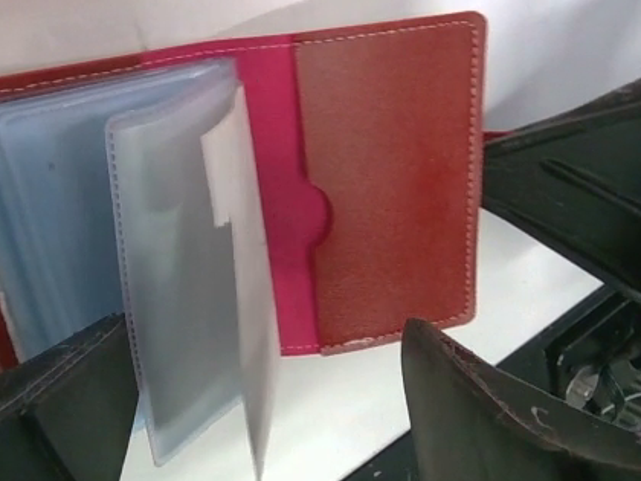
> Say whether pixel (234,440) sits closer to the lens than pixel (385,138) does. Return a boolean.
false
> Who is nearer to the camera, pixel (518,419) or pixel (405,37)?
Of pixel (518,419) and pixel (405,37), the camera is closer to pixel (518,419).
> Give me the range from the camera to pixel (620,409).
Seen from the camera, pixel (620,409) lies at a depth of 0.384 metres.
